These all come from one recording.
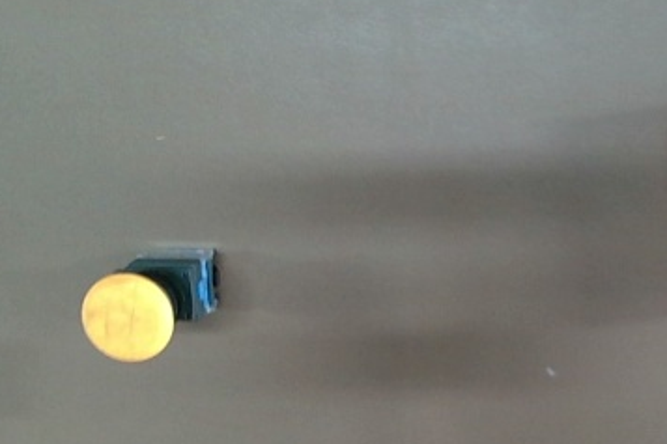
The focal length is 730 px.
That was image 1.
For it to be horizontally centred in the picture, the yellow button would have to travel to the right.
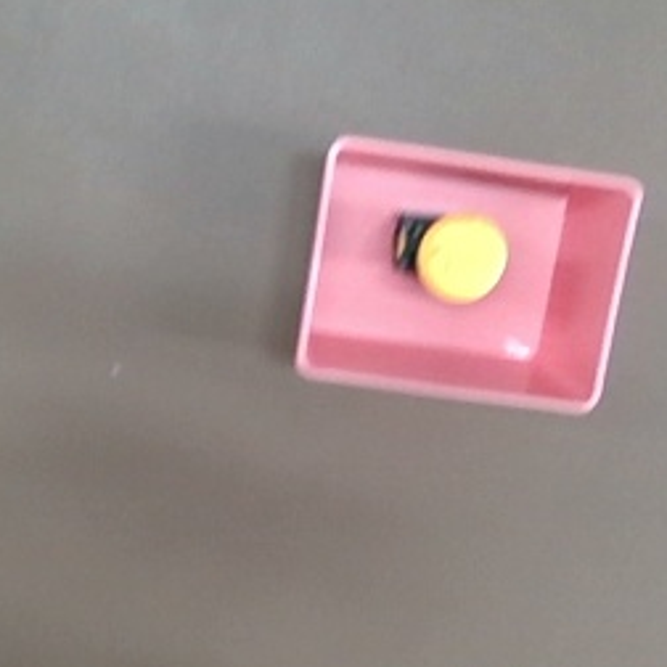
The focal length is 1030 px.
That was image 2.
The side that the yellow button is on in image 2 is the right.
